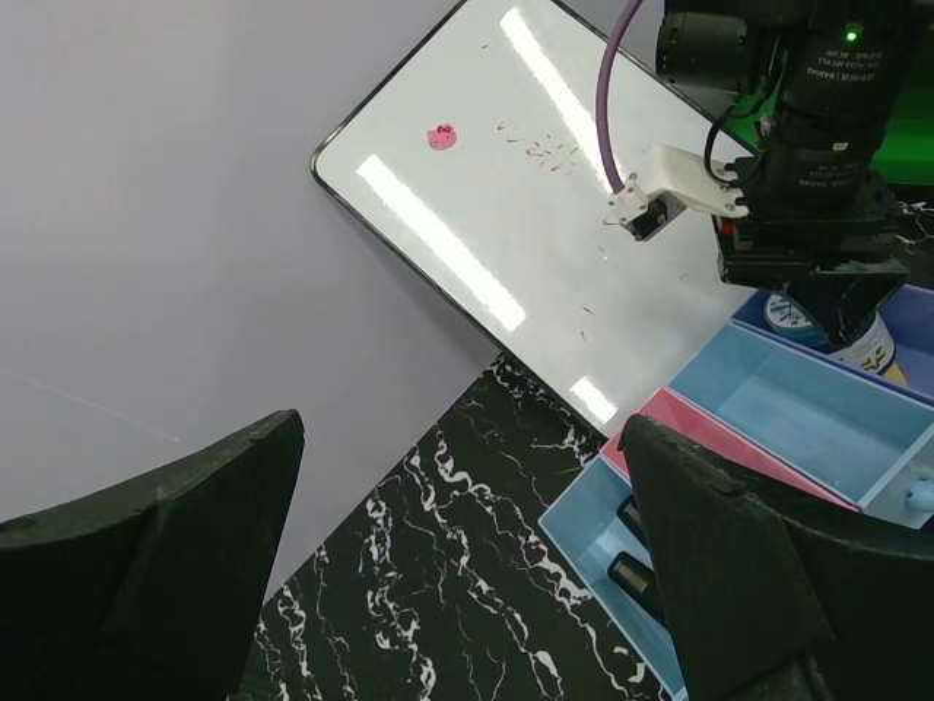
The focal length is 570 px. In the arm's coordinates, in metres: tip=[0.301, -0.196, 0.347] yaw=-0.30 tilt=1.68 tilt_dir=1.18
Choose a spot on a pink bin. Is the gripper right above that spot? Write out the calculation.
Pink bin: at (666, 408)
Spot straight below the gripper: below the picture
Offset right in the picture ≈ -0.006 m
Offset up in the picture ≈ 0.218 m
Picture right, in the arm's axes = (cos(yaw), sin(yaw)) = (cos(-0.30), sin(-0.30)) = (0.955, -0.296)
Picture up, in the arm's axes = (-sin(yaw), cos(yaw)) = (0.296, 0.955)
Move = offset right × picture right + offset up × picture up = -0.006 × (0.955, -0.296) + 0.218 × (0.296, 0.955) = (0.059, 0.210) m
New position = tip + move = (0.301, -0.196) + (0.059, 0.210) = (0.360, 0.014) m
Distance to move = √(0.059² + 0.210²) = 0.218 m
Lined up (within 0.02 m)? 0.218 ≥ 0.02, so no
